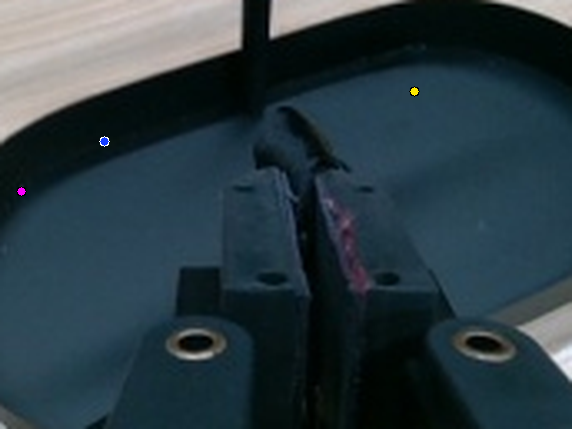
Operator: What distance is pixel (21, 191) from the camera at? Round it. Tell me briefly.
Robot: About 29 cm.
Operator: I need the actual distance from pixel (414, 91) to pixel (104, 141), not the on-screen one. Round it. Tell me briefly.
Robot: Straight line: 15 cm.
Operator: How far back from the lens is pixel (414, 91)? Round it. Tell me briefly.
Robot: About 35 cm.
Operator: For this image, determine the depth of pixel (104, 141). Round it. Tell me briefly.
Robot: I'd estimate 31 cm.
